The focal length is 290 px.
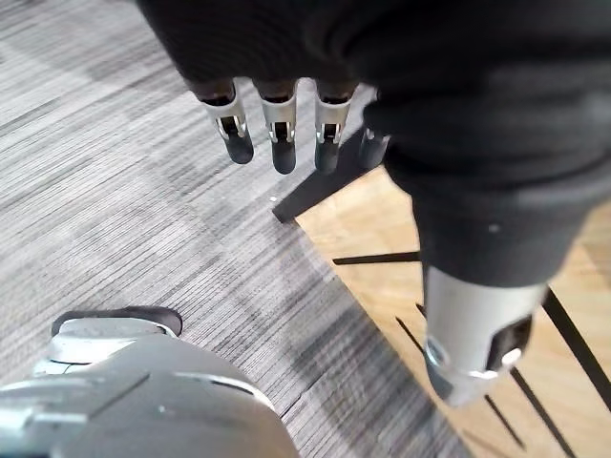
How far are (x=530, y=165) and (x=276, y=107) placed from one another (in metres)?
0.121

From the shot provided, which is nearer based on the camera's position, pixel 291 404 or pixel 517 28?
pixel 517 28

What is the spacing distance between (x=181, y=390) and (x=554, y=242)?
0.584 ft

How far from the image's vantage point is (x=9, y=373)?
45.9 cm

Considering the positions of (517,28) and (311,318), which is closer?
(517,28)

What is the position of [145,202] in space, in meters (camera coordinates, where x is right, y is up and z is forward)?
(-0.336, 0.070, 0.580)

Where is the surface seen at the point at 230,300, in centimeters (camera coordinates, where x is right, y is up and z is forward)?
(-17.0, -12.7, 59.1)

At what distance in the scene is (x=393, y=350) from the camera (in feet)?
2.186

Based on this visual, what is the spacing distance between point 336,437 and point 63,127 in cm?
84.0

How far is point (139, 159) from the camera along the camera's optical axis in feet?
1.949

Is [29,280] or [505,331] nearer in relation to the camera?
[505,331]

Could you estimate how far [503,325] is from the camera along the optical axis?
0.269ft

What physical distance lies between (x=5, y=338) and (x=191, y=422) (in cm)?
56.3

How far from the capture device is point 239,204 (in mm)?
634

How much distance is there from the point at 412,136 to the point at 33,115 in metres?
0.791

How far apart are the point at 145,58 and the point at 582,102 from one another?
83.0cm

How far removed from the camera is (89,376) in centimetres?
15.8

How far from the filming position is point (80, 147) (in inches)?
22.54

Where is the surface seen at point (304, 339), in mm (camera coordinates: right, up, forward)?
(-20, -219, 624)

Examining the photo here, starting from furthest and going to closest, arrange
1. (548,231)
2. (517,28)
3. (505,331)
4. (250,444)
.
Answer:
(250,444) > (505,331) > (548,231) > (517,28)

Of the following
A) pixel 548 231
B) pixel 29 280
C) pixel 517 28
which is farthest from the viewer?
pixel 29 280

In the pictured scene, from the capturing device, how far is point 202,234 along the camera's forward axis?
599 mm

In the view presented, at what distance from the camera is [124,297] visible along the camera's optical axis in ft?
1.759
